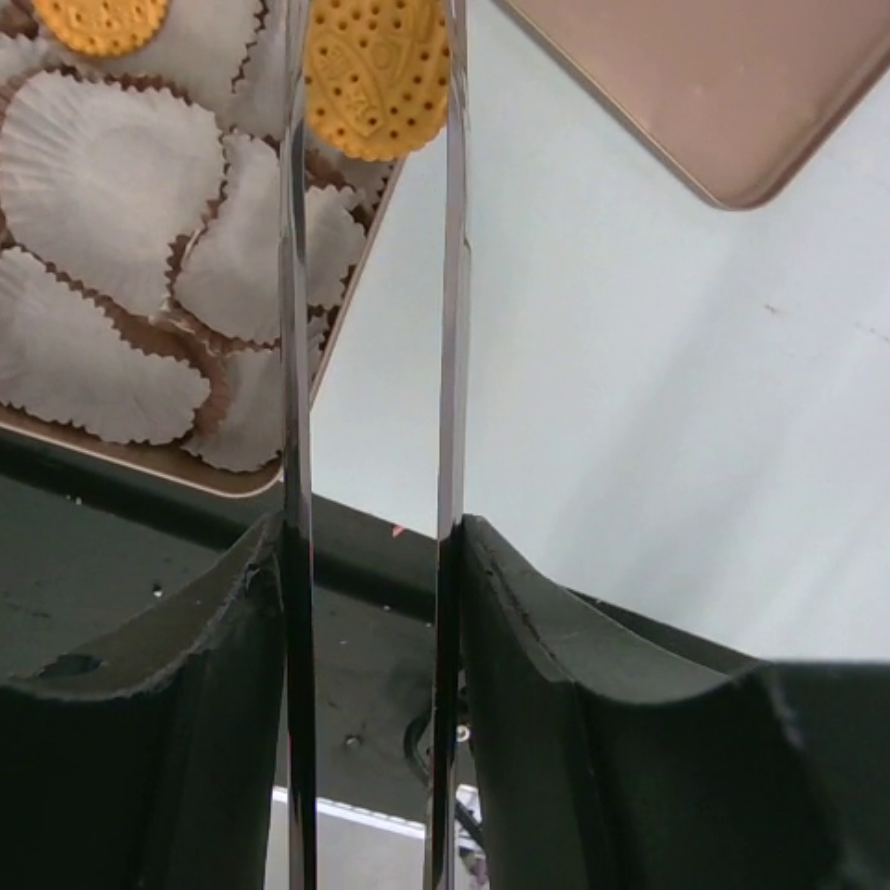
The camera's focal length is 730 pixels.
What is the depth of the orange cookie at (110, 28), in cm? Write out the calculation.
Physical size ≈ 3.7 cm
Edges: (49, 28), (158, 28)
Size in pixels = 158 − 49 = 109 px
Depth = focal length × physical size ÷ size in pixels = 730 × 3.7 ÷ 109 = 24.8 cm
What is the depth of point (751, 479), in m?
0.358
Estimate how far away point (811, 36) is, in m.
0.293
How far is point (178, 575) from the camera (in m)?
0.342
